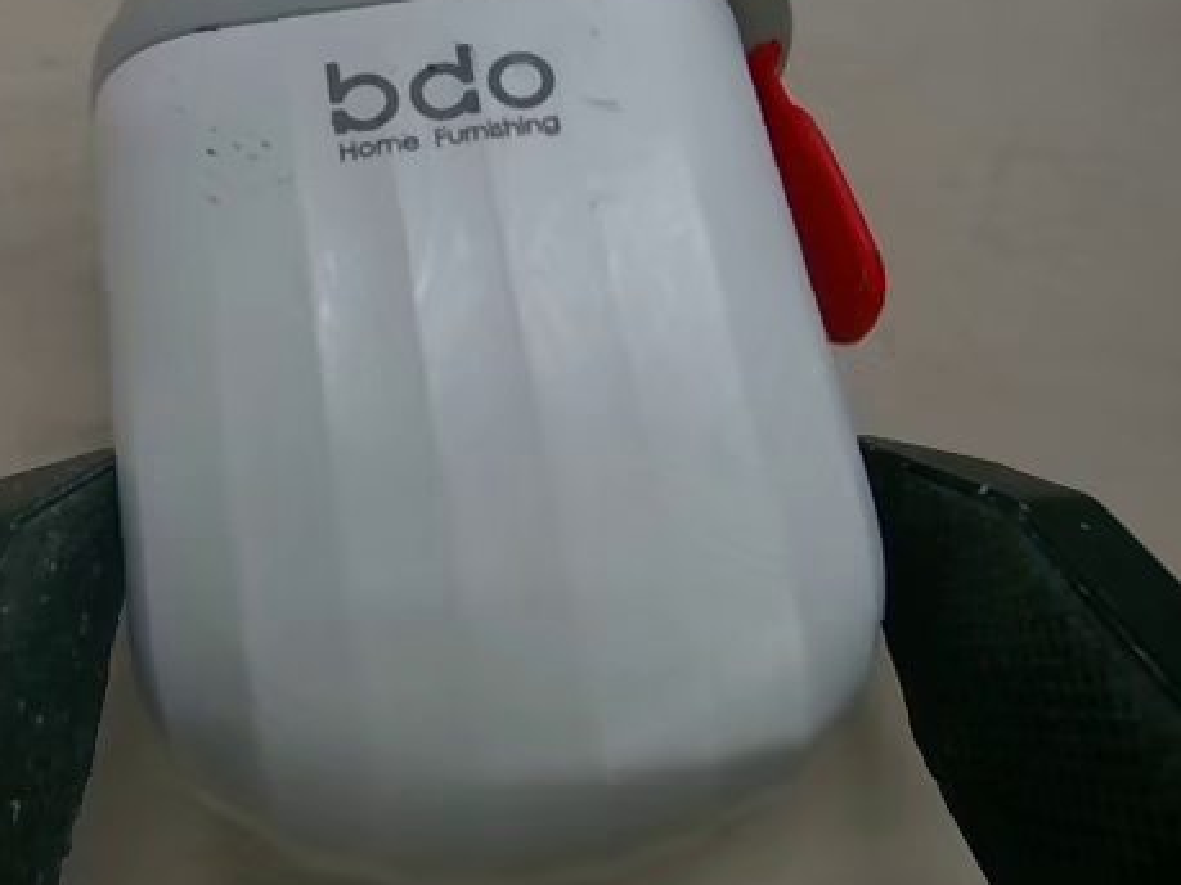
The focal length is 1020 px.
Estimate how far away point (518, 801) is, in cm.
6.8
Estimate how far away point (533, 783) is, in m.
0.068
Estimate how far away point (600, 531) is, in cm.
7.4
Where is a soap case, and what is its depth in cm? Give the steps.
Location: (472, 441)
Edge pixels: (116, 435), (830, 360)
Apparent size = sqrt((830 - 116)**2 + (435 - 360)**2) = 718 px
Actual size ~ 5.8 cm
Depth = focal length * actual size / apparent size = 1020 * 5.8 / 718 = 8.2 cm
